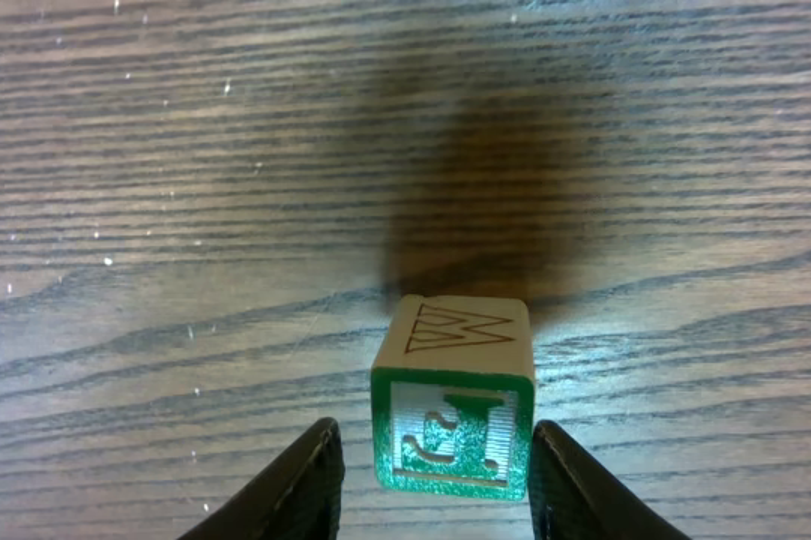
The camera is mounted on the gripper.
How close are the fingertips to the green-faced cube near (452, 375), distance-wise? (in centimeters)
1.8cm, roughly.
